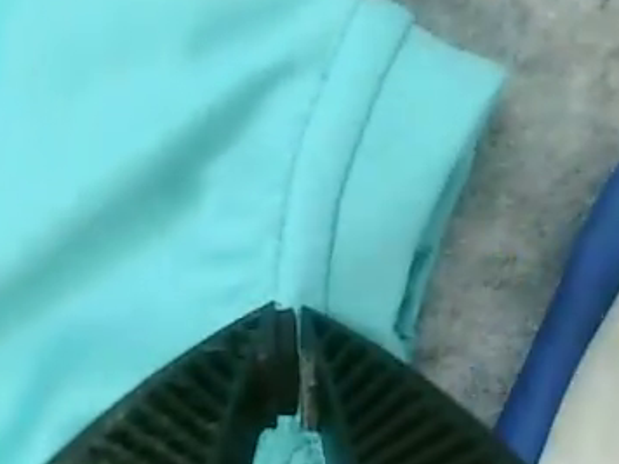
**How far is pixel (115, 56) from where the picture was taken?
[A] 220 mm [B] 124 mm**
B

**Estimate the distance from the camera to pixel (343, 298).
[A] 241 mm [B] 135 mm [C] 432 mm [D] 75 mm**
B

**Which one is less deep in the scene, pixel (233, 419) or pixel (303, 357)?
[A] pixel (303, 357) [B] pixel (233, 419)**
B

**Any idea how far pixel (343, 298) is from pixel (115, 56)?
[A] 54 mm [B] 79 mm [C] 168 mm [D] 115 mm**
A

**i need the depth for pixel (599, 395)
[A] 244 mm [B] 127 mm**
B

**What is the depth value of pixel (33, 291)?
[A] 139 mm [B] 244 mm**
A

